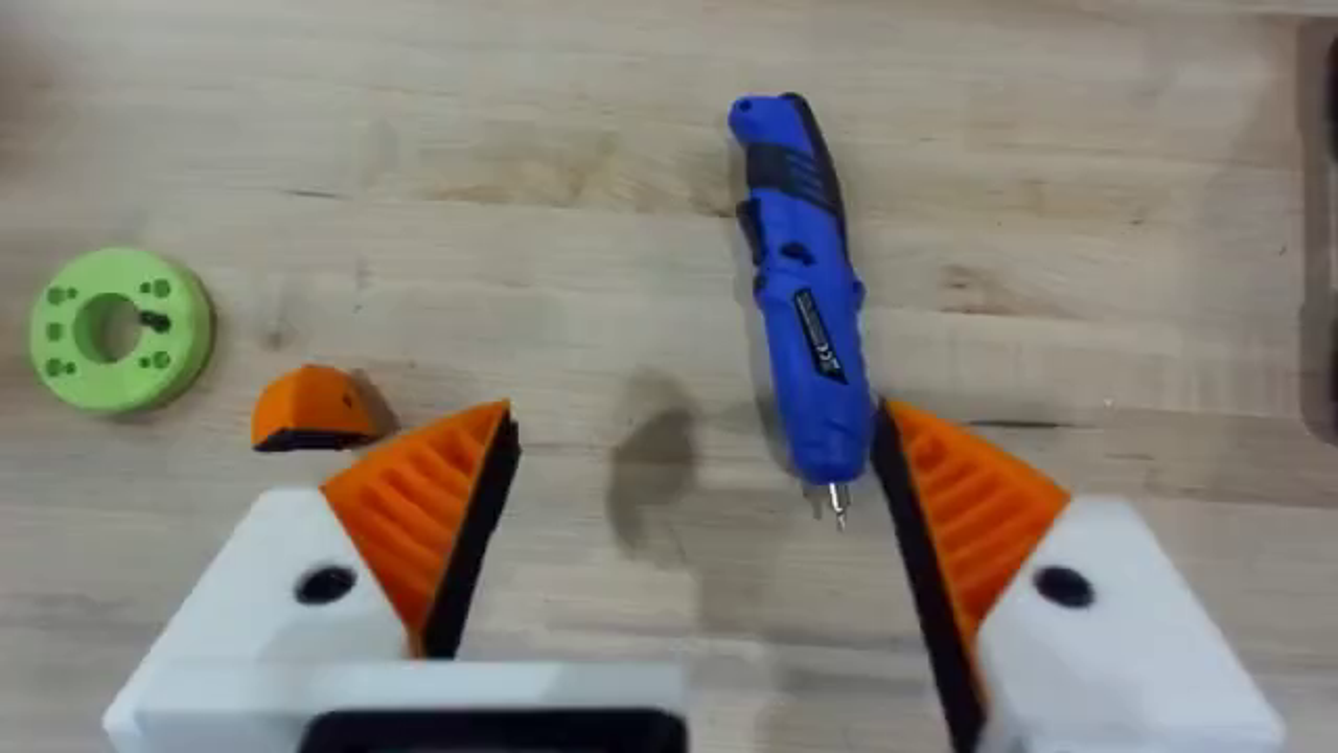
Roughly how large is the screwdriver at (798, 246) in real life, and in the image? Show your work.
Real size ≈ 20.1 cm
Edge pixels: (767, 96), (848, 481)
Size in pixels = √((848 − 767)² + (481 − 96)²) = 393 px
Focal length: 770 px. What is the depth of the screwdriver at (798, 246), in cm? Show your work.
Distance = focal length × real size / size in pixels = 770 × 20.1 / 393 = 39.4 cm
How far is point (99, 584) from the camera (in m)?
0.41
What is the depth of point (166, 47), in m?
0.45
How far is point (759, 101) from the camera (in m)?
0.40
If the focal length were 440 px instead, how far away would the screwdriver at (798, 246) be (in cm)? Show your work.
Distance = focal length × real size / size in pixels = 440 × 20.1 / 393 = 22.5 cm
